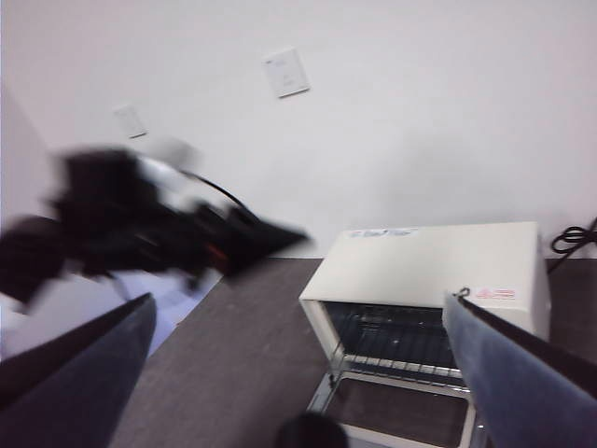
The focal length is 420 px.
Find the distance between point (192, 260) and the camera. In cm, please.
35.2
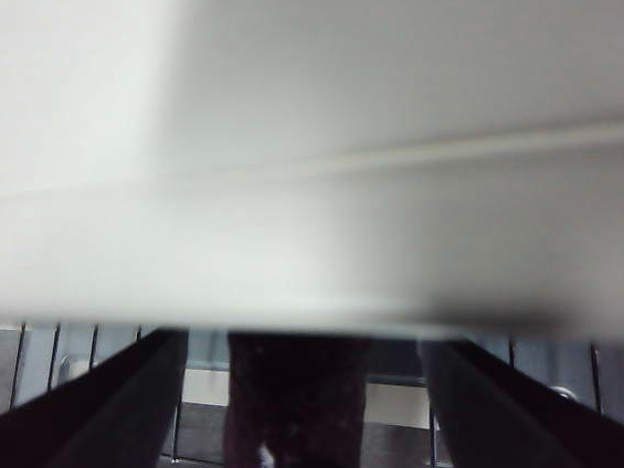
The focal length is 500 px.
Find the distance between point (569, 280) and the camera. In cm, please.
7.5
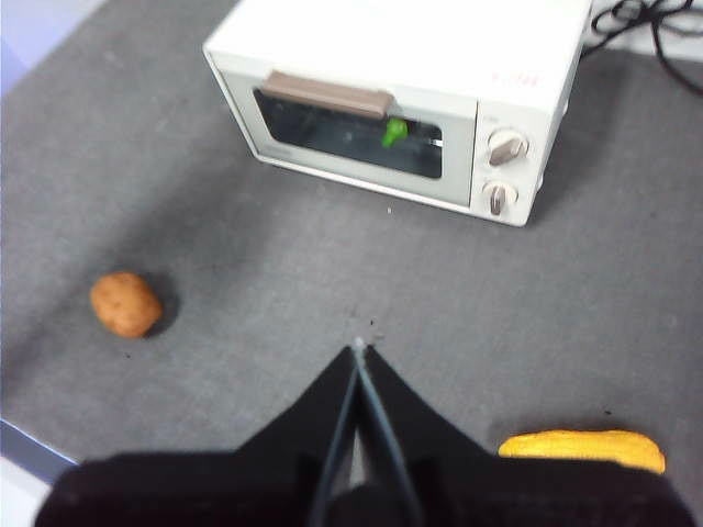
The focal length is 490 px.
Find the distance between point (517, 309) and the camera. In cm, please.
54.0
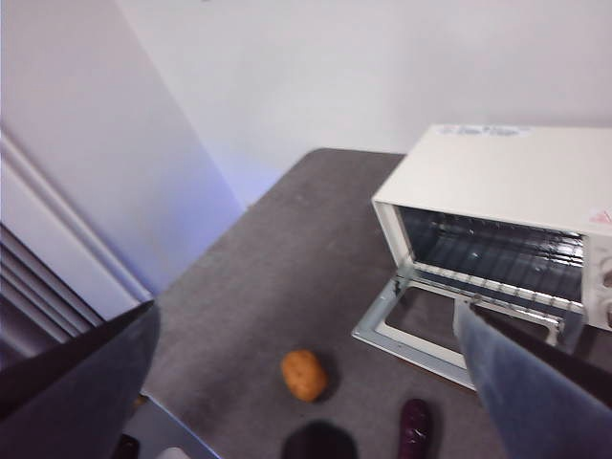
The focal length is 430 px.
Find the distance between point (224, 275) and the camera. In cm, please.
98.7
